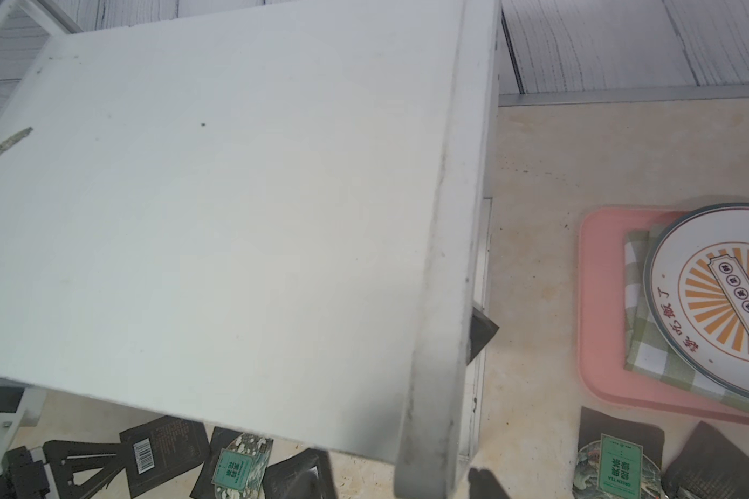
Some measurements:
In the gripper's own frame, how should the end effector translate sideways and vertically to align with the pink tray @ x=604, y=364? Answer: Right 0.222 meters, down 0.171 meters
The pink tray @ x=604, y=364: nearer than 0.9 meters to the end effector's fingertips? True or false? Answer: True
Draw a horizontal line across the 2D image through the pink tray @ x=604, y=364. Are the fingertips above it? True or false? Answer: False
